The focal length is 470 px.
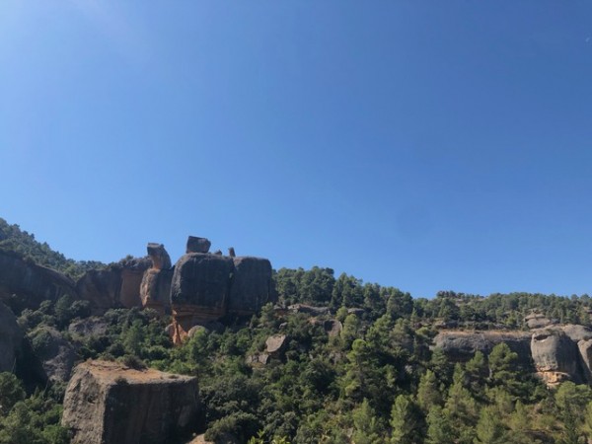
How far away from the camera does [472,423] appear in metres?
41.8

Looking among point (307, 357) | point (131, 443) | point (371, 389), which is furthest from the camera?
point (307, 357)

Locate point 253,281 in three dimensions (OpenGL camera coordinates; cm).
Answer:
(-673, -936, -7312)

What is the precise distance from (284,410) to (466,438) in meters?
15.3

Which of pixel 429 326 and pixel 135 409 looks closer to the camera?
pixel 135 409

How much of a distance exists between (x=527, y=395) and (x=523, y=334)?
18.2 meters

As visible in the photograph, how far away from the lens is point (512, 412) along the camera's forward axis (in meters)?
45.0

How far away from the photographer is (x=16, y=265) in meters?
73.4

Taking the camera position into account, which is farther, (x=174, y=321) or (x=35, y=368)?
(x=174, y=321)

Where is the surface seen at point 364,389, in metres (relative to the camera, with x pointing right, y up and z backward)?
(6.55, -15.97, -44.53)

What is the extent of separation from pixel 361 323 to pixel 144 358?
97.8 feet

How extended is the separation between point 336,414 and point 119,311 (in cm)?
4753

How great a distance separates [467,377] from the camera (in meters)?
52.5

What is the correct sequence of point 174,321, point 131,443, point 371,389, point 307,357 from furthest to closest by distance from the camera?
point 174,321 → point 307,357 → point 371,389 → point 131,443

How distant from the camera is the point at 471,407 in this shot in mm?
42781

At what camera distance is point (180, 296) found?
227 feet

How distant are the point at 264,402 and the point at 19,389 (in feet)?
67.5

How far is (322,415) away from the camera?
40.6 meters

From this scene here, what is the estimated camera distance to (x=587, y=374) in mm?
63375

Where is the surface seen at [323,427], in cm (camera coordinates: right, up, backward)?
(227, -1719, -3897)

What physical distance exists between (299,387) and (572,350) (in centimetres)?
4200

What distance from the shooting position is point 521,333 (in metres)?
69.4

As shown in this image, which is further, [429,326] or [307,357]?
[429,326]
